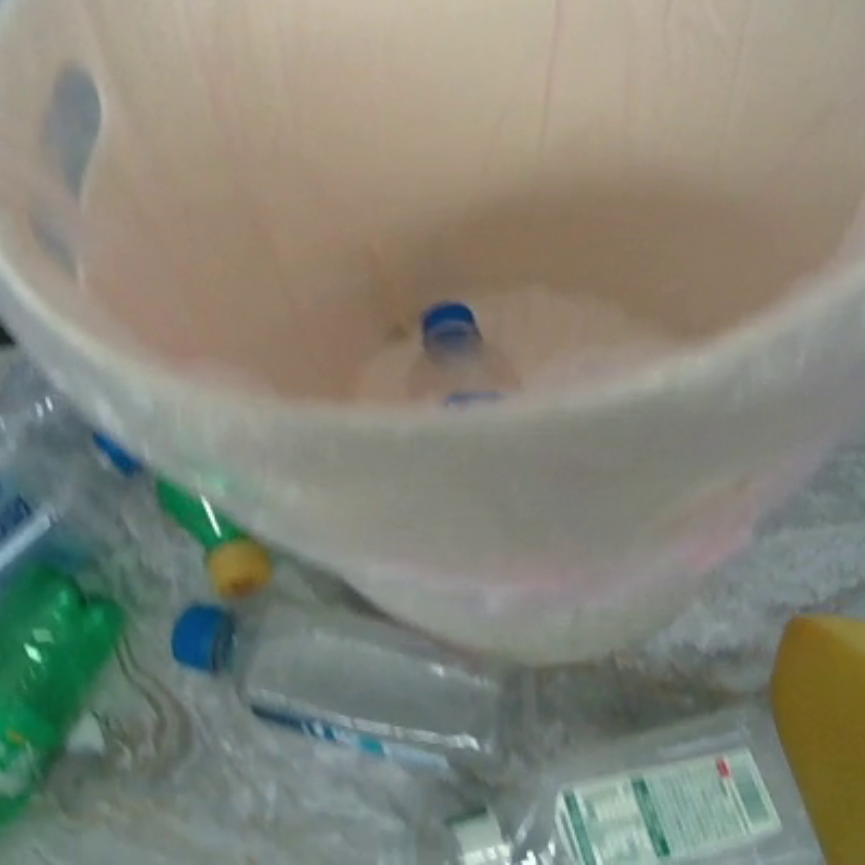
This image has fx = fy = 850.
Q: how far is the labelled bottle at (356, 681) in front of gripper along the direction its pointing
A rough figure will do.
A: About 0.21 metres, forward only.
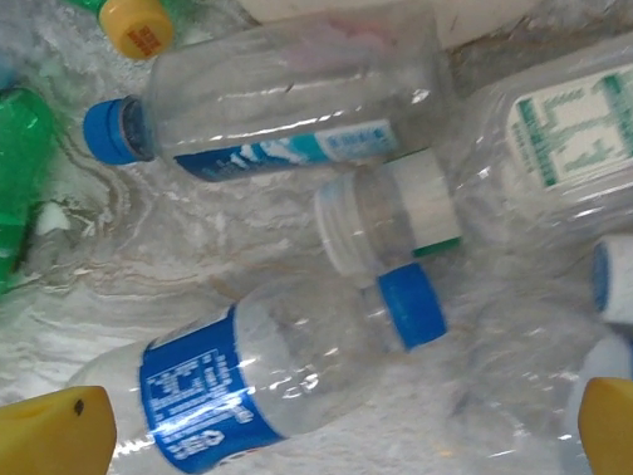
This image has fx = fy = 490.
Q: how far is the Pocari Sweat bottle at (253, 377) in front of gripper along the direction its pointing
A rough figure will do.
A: About 0.06 metres, forward only.
